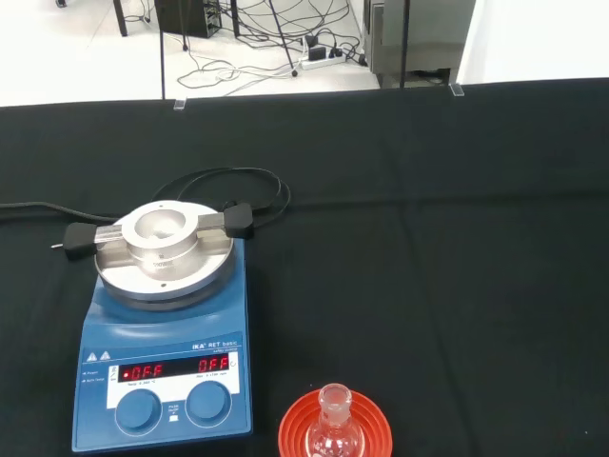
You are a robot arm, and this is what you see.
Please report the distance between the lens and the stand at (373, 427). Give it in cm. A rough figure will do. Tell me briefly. I'd say 50 cm.
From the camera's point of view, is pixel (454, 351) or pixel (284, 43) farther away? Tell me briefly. Pixel (284, 43), by depth.
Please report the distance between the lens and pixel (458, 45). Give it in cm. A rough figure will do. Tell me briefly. About 225 cm.
